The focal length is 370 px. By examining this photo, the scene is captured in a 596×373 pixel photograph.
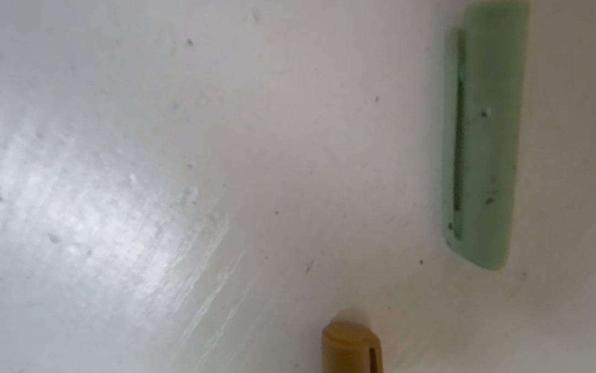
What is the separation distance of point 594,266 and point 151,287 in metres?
0.13

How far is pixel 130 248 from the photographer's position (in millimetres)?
88

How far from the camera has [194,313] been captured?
0.09 meters

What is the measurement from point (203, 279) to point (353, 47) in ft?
0.20

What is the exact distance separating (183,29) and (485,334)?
0.11 m

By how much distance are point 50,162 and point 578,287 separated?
142mm

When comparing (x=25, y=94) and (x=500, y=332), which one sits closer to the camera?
(x=25, y=94)

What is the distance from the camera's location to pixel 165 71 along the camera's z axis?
0.265 ft

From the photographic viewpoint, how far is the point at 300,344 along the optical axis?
3.88 inches

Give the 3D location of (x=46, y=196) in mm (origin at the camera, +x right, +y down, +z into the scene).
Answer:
(-50, 3, 85)

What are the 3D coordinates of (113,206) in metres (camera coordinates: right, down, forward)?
(-0.038, 0.005, 0.086)

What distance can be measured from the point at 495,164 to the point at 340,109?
37mm

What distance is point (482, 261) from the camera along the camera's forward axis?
0.283 feet

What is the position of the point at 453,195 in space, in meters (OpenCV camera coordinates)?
(0.038, 0.002, 0.086)

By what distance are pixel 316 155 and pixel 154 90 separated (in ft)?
0.11

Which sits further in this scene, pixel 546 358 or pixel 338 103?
pixel 546 358

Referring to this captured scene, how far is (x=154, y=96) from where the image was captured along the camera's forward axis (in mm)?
82

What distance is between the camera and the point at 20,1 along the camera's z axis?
0.253 ft

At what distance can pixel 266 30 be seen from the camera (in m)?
0.08

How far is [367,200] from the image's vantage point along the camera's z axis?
9.0 centimetres
